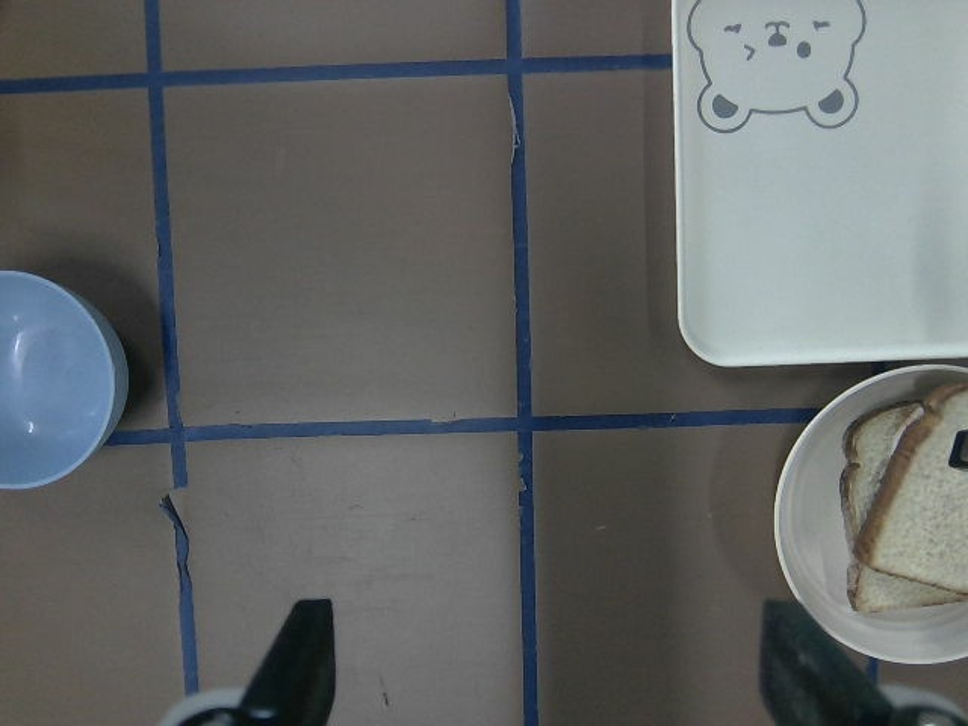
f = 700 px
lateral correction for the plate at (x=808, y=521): right
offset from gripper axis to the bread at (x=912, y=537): right: 0.264 meters; down: 0.086 meters
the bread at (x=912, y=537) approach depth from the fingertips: 0.287 meters
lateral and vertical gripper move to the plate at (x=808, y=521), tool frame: right: 0.206 meters; down: 0.082 meters
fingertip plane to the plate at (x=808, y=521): 0.310 meters
